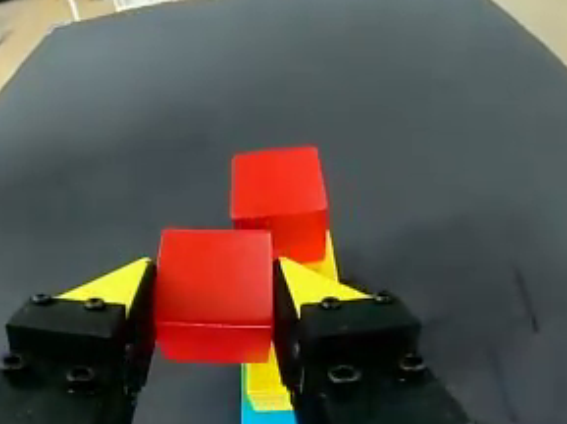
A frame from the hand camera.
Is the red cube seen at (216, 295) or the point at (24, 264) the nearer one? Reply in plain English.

The red cube seen at (216, 295) is nearer the lens.

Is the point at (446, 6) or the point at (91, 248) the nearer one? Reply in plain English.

The point at (91, 248) is nearer the lens.

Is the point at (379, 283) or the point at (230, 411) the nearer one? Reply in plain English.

The point at (230, 411) is nearer the lens.

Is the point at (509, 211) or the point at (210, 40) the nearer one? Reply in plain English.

The point at (509, 211) is nearer the lens.

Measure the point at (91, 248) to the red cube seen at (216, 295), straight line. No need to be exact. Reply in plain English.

Approximately 210 mm.

